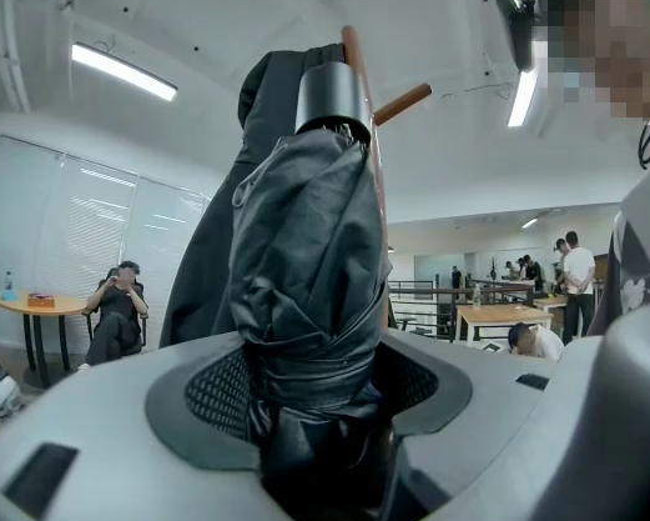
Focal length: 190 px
Q: Say whether the point at (147, 259) is located less than 5 ft from the camera that shot this.
[A] Yes [B] No
A: B
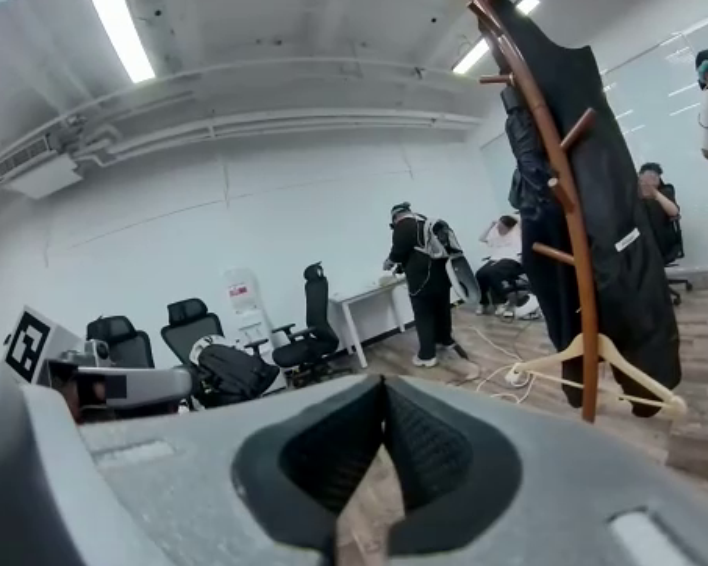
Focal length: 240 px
Q: Say whether the point at (252, 354) is located less than 2.9 ft from the camera that shot this.
[A] No [B] Yes
A: A
